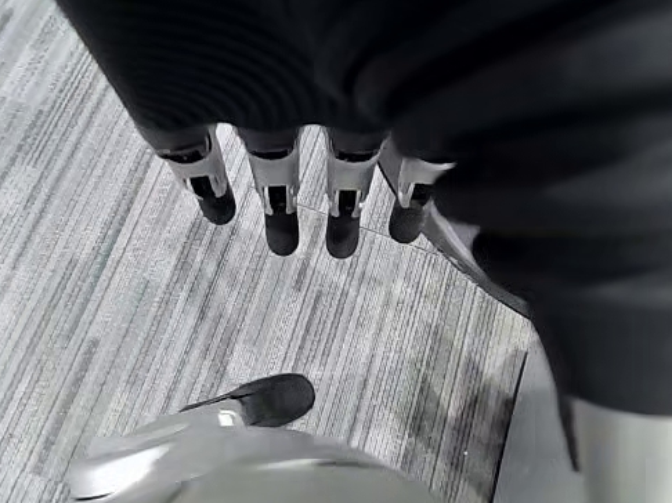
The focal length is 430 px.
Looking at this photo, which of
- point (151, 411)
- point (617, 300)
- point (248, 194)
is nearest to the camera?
point (617, 300)

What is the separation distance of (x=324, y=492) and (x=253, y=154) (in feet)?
0.495

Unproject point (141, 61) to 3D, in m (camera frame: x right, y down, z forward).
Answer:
(-0.035, -0.034, 0.083)

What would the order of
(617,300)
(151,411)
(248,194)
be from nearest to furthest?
(617,300) → (151,411) → (248,194)

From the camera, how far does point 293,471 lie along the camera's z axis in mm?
199

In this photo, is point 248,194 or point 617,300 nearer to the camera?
point 617,300

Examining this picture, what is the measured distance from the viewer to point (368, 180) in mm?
155

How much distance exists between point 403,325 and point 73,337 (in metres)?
0.425

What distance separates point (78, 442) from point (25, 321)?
16.1 centimetres

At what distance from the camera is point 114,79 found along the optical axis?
0.092 metres

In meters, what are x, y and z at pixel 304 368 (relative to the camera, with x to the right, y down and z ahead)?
(-0.041, 0.156, 0.558)

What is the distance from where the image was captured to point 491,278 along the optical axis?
75 millimetres

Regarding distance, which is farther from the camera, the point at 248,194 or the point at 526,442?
the point at 248,194

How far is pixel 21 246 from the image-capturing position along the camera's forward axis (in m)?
0.539

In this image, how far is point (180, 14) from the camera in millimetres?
71

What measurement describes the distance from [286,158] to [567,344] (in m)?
0.107

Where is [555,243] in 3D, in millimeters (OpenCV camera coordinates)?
(30, -1, 60)

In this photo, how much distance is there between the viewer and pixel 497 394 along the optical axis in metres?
0.589

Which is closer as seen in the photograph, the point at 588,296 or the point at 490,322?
the point at 588,296

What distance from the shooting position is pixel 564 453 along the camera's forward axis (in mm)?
443

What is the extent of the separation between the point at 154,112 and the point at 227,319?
487 millimetres

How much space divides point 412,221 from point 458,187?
0.116 meters

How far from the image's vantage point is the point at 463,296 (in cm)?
63.2
